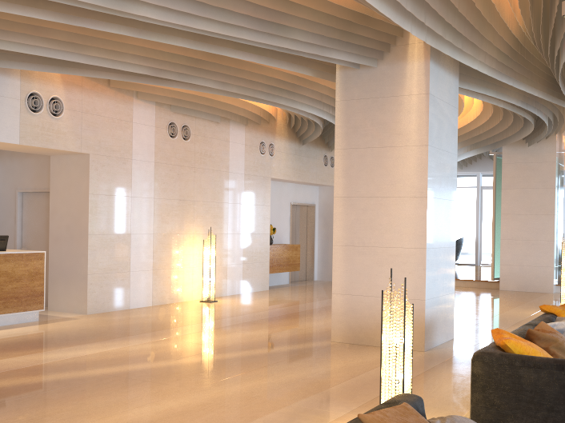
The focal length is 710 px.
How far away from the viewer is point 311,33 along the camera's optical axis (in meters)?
8.14

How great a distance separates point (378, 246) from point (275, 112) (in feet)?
25.6

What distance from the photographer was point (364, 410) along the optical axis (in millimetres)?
5761

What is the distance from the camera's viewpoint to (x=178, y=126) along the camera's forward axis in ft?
44.0

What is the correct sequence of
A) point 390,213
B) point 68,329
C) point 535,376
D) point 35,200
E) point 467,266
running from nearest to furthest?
point 535,376, point 390,213, point 68,329, point 35,200, point 467,266

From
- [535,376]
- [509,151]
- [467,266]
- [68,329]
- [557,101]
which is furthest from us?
[467,266]

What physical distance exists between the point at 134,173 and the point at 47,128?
2042 mm

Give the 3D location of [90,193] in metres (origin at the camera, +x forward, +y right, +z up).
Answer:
(11.42, -3.11, 0.30)

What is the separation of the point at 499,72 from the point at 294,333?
4.51 metres

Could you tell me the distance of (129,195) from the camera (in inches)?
481

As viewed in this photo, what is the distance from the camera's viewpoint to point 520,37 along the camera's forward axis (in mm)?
9237

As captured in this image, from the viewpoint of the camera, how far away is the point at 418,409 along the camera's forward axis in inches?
147

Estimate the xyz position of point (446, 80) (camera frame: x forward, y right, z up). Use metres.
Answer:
(9.26, 2.12, 1.69)

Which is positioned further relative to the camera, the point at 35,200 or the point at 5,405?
the point at 35,200

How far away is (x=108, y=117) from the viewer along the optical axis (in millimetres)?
11784

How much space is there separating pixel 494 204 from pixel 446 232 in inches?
362

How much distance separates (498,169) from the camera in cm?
1815

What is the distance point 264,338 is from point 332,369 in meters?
2.09

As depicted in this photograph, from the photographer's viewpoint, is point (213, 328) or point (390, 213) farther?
point (213, 328)

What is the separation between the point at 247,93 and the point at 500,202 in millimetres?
9634

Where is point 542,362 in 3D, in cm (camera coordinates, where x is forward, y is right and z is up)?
(498, 182, -106)

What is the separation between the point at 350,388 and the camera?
6554 mm

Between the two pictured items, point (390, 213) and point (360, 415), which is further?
point (390, 213)
